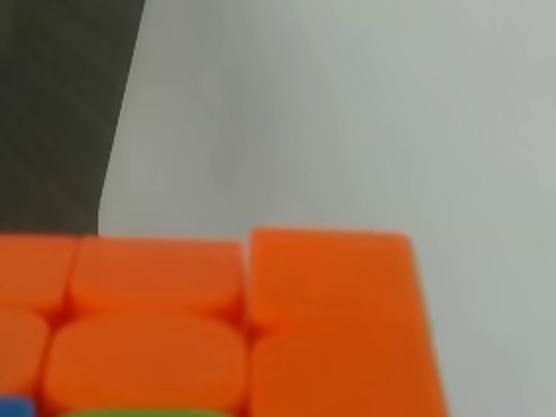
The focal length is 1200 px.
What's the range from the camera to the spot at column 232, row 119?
Around 63.2 cm
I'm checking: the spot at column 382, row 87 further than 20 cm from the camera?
Yes
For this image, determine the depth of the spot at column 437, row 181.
Around 44.5 cm
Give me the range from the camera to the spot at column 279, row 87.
Around 58.1 cm
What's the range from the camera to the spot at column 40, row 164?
Around 250.4 cm
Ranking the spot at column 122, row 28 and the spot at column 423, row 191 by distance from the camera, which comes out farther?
The spot at column 122, row 28
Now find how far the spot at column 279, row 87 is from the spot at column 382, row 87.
Around 10.0 cm
